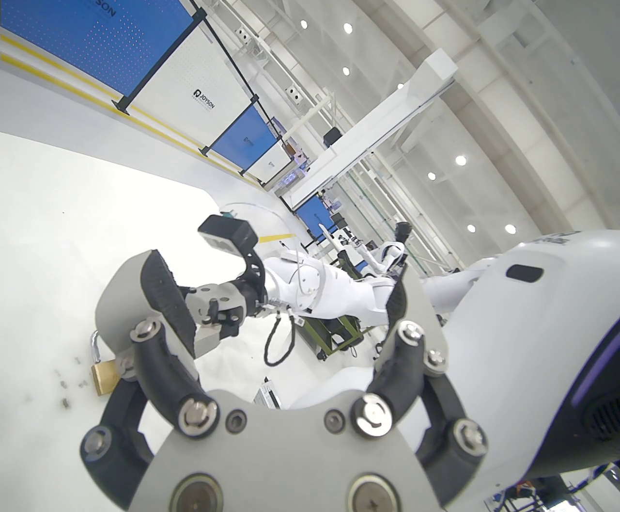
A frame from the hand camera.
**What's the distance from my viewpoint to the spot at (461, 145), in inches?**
163.9

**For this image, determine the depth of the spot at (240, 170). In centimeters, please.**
442.3

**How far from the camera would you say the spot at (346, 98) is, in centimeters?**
526.7

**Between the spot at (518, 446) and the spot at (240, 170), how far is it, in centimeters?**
477.8

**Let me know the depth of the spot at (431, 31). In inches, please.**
121.7

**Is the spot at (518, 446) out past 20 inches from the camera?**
Nope

